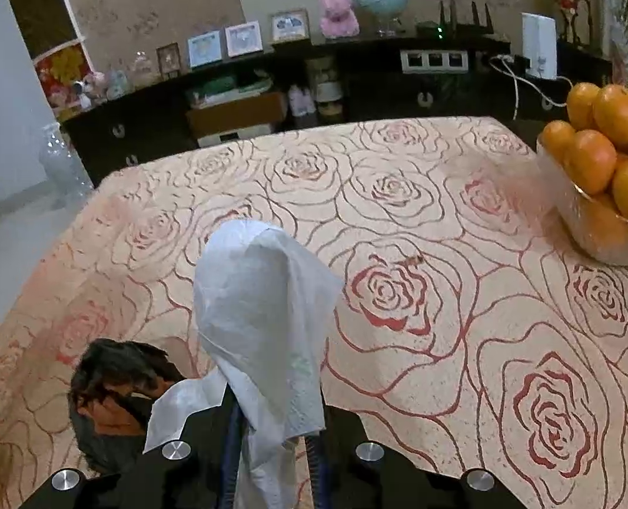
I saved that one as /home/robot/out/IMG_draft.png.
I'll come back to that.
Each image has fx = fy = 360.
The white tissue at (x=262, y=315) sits 10 centimetres from the camera.
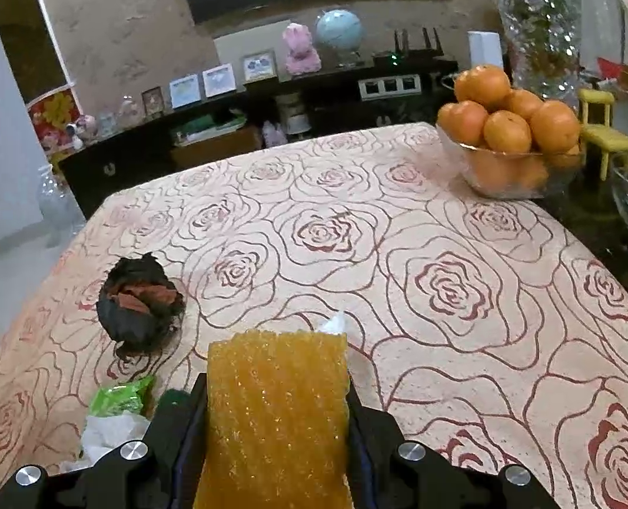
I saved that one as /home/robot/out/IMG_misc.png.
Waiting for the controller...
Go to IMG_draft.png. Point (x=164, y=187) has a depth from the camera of 45 centimetres.
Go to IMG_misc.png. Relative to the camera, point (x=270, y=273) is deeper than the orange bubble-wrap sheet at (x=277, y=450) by 24 centimetres.
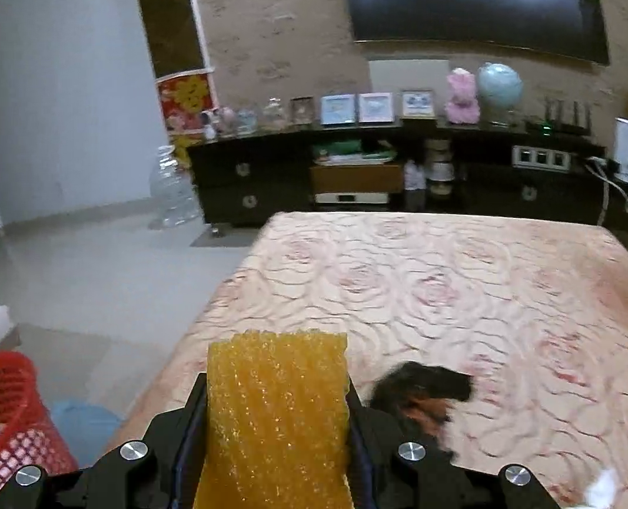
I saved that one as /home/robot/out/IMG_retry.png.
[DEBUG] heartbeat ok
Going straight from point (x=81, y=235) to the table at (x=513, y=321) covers 244 centimetres.
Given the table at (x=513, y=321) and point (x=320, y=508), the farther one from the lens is the table at (x=513, y=321).
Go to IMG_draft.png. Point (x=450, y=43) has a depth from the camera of 101 centimetres.
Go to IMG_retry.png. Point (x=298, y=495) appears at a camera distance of 8 centimetres.
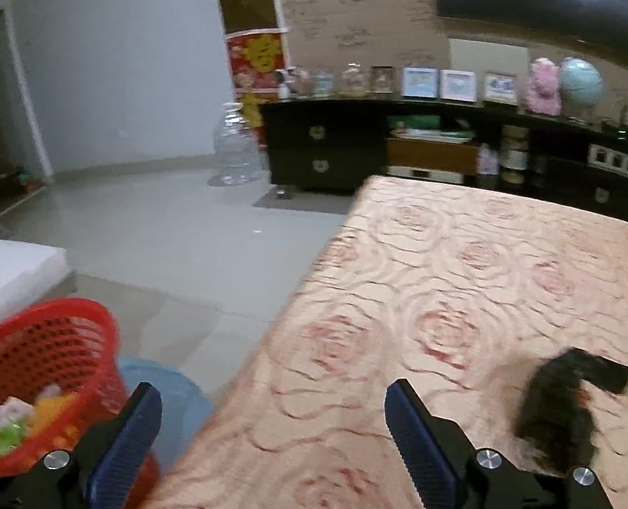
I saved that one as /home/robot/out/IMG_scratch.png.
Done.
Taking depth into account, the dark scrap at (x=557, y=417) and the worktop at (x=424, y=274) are 22 centimetres apart.
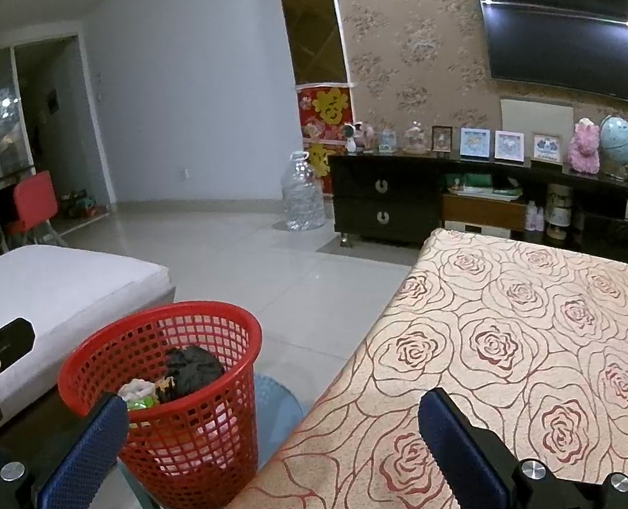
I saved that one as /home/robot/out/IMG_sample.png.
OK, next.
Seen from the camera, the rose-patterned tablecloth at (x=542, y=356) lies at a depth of 35 centimetres.
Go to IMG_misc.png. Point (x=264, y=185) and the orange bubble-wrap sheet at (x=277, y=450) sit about 45 centimetres from each other.
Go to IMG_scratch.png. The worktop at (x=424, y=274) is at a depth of 38 centimetres.
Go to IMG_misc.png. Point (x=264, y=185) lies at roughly 50 centimetres from the camera.
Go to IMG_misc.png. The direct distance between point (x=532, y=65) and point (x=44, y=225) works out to 249 centimetres.
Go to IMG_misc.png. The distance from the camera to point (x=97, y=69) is 146 centimetres.
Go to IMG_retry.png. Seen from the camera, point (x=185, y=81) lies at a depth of 170 centimetres.
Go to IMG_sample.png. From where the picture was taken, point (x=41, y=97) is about 346 centimetres away.
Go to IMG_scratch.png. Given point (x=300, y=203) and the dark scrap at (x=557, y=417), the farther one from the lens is point (x=300, y=203).
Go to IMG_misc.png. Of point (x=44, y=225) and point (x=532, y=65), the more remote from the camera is point (x=44, y=225).
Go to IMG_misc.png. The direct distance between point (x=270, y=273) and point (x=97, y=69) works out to 184 centimetres.
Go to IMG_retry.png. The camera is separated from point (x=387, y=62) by 148 centimetres.
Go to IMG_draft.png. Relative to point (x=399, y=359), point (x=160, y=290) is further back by 8 centimetres.
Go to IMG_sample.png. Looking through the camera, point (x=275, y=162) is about 231 centimetres away.
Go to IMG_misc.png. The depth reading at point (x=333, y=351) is 10 centimetres.
